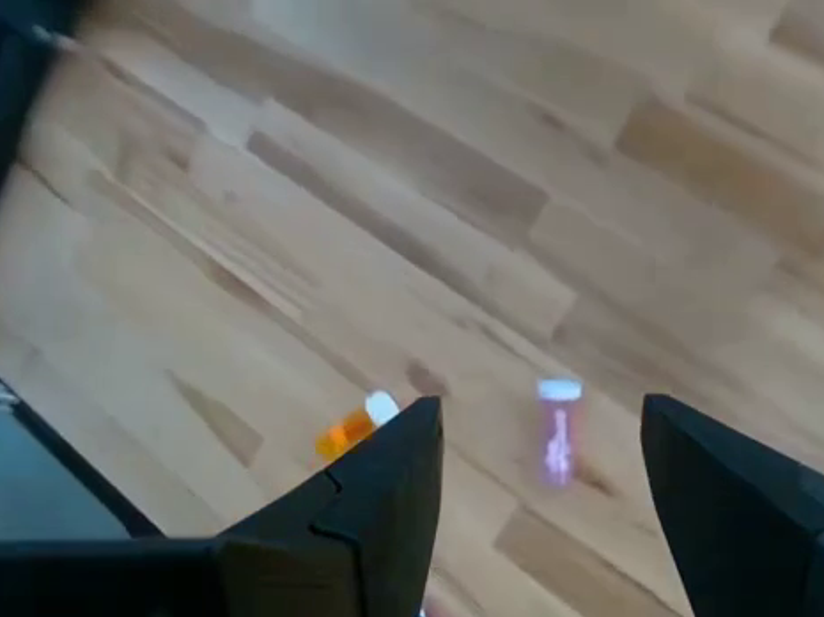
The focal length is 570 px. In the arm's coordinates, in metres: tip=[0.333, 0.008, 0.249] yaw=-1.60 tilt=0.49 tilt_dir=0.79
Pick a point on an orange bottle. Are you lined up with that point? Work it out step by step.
Orange bottle: at (337, 437)
Where the gripper would land: (668, 338)
Offset right in the picture: about -0.227 m
Offset up in the picture: about -0.076 m
Picture right, in the arm's axes = (cos(yaw), sin(yaw)) = (cos(-1.60), sin(-1.60)) = (-0.029, -1.000)
Picture up, in the arm's axes = (-sin(yaw), cos(yaw)) = (1.000, -0.029)
Move = offset right * picture right + offset up * picture up = -0.227 * (-0.029, -1.000) + (-0.076) * (1.000, -0.029) = (-0.069, 0.229) m
New position = tip + move = (0.333, 0.008) + (-0.069, 0.229) = (0.264, 0.237) m
Distance to move = sqrt((-0.069)^2 + 0.229^2) = 0.239 m
Lined up (within 0.02 m)? 0.239 >= 0.02, so no
